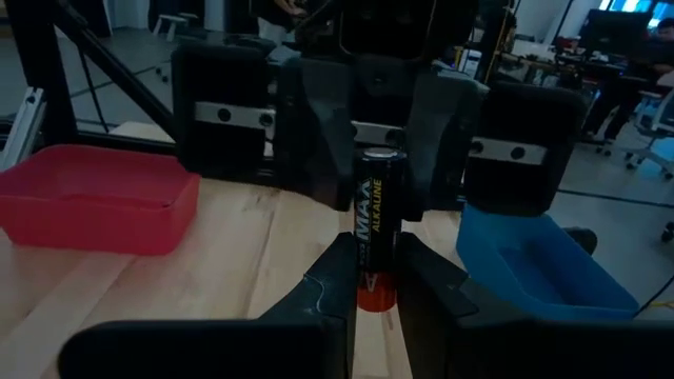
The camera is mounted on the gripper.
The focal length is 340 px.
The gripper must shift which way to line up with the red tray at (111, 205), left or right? Left.
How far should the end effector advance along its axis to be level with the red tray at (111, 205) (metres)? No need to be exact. 0.22 m.
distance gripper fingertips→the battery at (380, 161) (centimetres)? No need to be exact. 3 cm.
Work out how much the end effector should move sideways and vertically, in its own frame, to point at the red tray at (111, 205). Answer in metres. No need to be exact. Left 0.24 m / down 0.08 m.
